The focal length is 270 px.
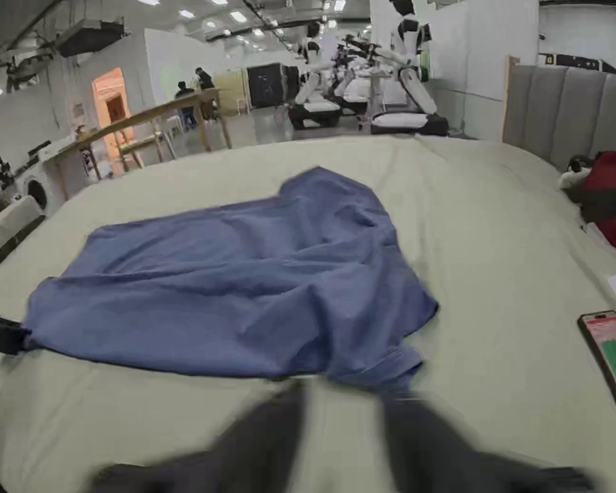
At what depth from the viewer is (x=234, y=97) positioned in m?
6.765

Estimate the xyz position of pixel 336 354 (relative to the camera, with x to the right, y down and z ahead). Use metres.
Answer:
(0.021, 0.086, 0.203)

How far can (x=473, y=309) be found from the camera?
0.245 m

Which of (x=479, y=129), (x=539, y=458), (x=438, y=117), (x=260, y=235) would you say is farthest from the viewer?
(x=479, y=129)

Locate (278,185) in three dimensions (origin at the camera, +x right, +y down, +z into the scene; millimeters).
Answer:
(-67, -135, 591)

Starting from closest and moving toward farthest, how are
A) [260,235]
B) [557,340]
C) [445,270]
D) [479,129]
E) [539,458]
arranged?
[539,458]
[557,340]
[445,270]
[260,235]
[479,129]

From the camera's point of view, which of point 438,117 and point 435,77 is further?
point 435,77

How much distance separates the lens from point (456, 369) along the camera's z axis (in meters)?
0.194

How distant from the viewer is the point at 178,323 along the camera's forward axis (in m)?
0.276

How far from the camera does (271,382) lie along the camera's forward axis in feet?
0.697

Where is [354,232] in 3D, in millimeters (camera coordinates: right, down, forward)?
(63, -19, 363)

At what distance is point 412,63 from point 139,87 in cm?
658.9

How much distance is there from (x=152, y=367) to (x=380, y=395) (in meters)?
0.224

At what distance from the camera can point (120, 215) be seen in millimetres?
618

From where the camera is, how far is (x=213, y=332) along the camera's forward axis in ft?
0.856

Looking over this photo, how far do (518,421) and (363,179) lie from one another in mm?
520

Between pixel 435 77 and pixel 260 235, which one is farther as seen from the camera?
pixel 435 77

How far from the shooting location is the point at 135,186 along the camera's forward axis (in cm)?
84.9

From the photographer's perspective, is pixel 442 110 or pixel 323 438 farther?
pixel 442 110

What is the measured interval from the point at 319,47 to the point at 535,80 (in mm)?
3181

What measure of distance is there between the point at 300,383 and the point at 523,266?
320 mm

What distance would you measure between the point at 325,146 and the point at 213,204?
0.473 m

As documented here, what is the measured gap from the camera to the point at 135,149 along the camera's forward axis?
8.663ft
